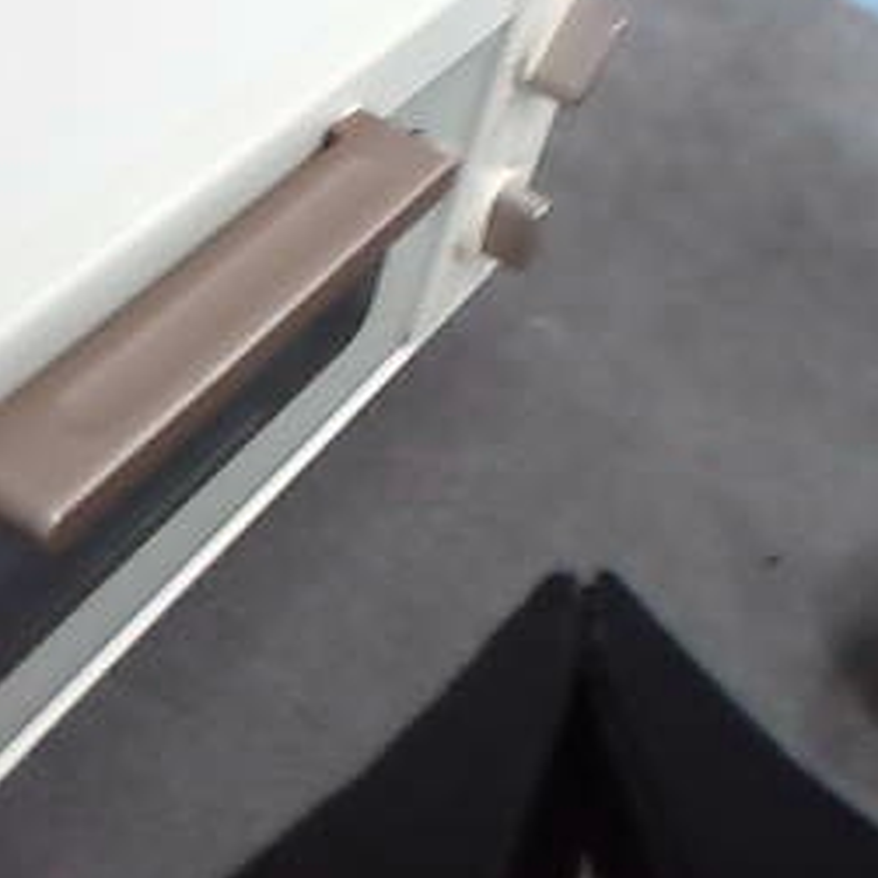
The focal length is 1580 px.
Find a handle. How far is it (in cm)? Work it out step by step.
Pixel: (197, 323)
Endpoints: (157, 279), (239, 384)
Size in the image = sqrt((239 - 157)^2 + (384 - 279)^2) = 133 px
True size: about 2.7 cm
Distance = focal length * true size / size in the image = 1580 * 2.7 / 133 = 32.1 cm
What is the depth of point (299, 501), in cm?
51.5
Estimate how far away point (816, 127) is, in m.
0.746
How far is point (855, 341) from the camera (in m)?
0.650
